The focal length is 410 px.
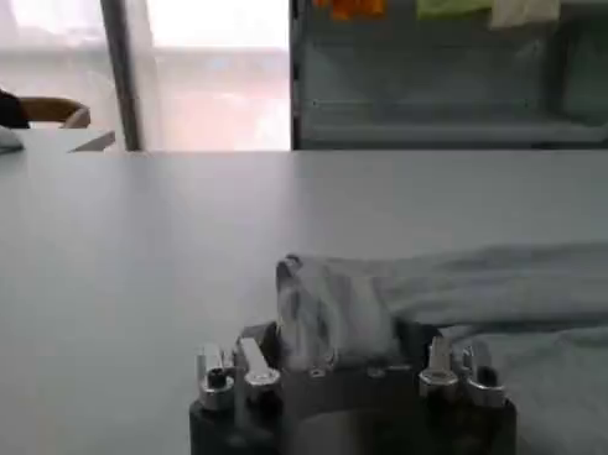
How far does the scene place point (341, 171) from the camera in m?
0.545

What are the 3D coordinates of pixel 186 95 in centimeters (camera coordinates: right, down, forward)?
(-48.6, -54.5, 170.5)

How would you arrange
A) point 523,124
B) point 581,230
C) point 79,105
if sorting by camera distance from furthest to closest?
point 79,105 > point 523,124 > point 581,230

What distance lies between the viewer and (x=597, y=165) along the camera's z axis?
57.9cm

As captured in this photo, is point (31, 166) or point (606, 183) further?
point (31, 166)

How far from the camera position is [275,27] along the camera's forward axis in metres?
1.565

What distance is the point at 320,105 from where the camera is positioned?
1481 millimetres

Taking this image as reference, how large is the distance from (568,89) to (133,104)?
65.10 inches

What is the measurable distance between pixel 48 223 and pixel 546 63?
64.81 inches

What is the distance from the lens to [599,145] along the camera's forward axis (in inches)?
47.97

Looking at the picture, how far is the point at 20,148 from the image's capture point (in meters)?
0.655

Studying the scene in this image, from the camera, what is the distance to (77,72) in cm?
169.8

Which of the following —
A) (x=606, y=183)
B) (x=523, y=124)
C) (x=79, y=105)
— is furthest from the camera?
(x=79, y=105)

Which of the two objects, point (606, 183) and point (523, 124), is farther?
point (523, 124)

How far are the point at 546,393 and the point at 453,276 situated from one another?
0.340 feet

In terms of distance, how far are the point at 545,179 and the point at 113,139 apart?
0.744 metres

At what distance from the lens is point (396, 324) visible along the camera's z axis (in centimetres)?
22.4

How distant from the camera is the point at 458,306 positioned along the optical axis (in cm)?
23.8

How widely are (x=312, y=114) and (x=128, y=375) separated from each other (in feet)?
4.047

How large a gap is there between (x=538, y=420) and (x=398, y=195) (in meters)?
0.306

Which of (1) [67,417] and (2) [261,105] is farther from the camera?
(2) [261,105]

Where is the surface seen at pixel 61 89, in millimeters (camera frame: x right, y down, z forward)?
(-1012, -575, 1725)

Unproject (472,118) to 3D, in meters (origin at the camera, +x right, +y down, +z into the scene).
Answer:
(0.536, -0.348, 1.287)
